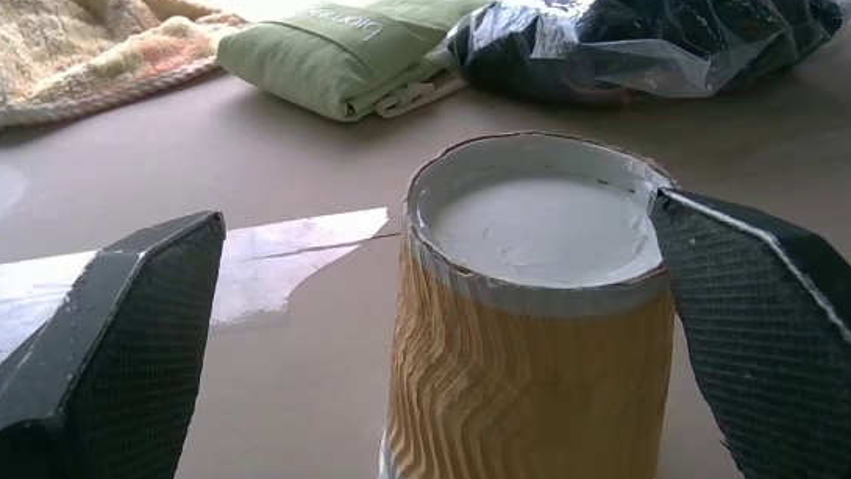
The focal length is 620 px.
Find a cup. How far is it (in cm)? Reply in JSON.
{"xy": [533, 339], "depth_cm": 10.8}
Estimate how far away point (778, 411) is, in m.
0.07
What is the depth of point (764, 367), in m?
0.07
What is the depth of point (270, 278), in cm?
23.5
